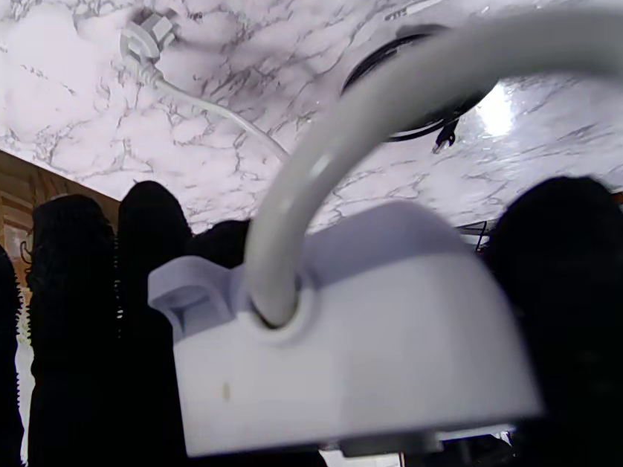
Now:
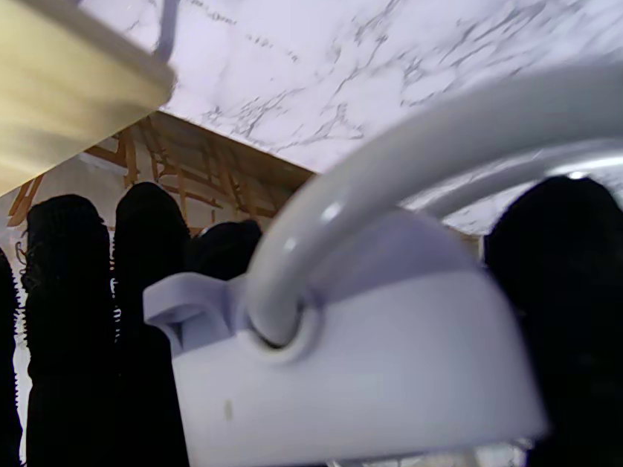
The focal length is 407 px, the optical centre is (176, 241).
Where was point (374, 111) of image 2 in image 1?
[155, 148]
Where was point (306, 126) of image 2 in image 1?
[101, 157]
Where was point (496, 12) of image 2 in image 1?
[219, 73]
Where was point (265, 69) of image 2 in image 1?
[48, 99]
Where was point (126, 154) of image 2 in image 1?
out of view
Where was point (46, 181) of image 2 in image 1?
out of view
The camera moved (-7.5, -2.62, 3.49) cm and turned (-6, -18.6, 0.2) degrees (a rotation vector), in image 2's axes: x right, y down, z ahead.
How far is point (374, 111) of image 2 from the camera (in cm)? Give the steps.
In image 1: (155, 148)
Lens distortion: small
Without the rotation = (155, 148) rotated by (6, 18.6, -0.2) degrees = (291, 97)
Parallax in x = 291 - 374 = -83 px
Pixels from centre = 291 - 176 = 115 px
Depth = (focal length * move right - pixels from centre * move ahead) / parallax = (407 * (-7.5) - 115 * 3.49) / (-83) = (-3052.5 - 401.35) / (-83) = -3453.85 / (-83) = 41.6 cm
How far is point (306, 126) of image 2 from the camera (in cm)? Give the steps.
In image 1: (101, 157)
Lens distortion: small
Without the rotation = (101, 157) rotated by (6, 18.6, -0.2) degrees = (234, 112)
Parallax in x = 234 - 306 = -72 px
Pixels from centre = 234 - 176 = 58 px
Depth = (focal length * move right - pixels from centre * move ahead) / parallax = (407 * (-7.5) - 58 * 3.49) / (-72) = (-3052.5 - 202.42) / (-72) = -3254.92 / (-72) = 45.2 cm
